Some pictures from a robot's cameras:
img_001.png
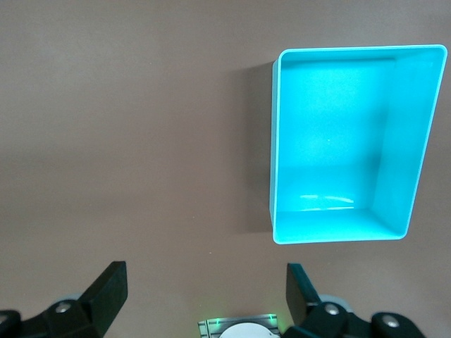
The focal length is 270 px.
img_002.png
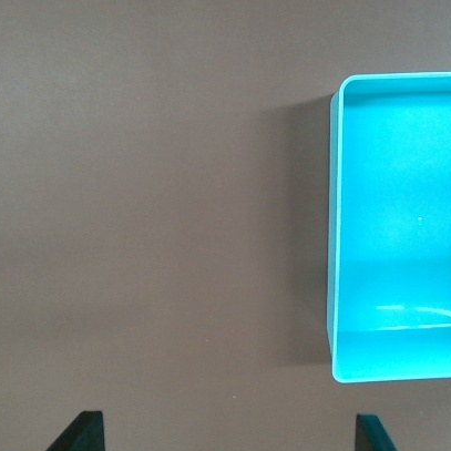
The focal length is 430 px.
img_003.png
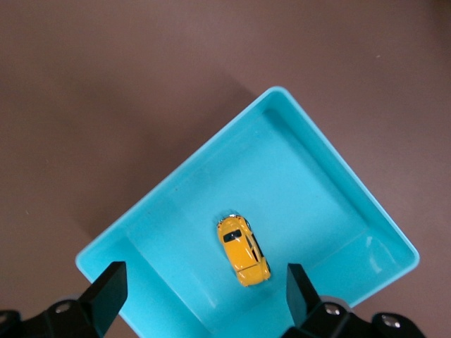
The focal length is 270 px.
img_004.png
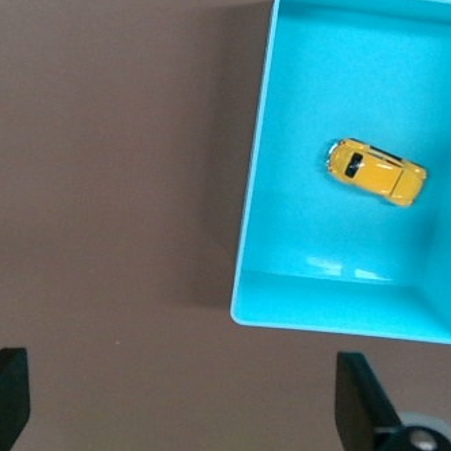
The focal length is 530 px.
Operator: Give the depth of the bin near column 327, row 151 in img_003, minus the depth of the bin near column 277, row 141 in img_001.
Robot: -14.5 cm
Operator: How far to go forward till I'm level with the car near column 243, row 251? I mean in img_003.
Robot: About 19.8 cm
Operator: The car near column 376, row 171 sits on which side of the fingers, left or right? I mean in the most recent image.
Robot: Right
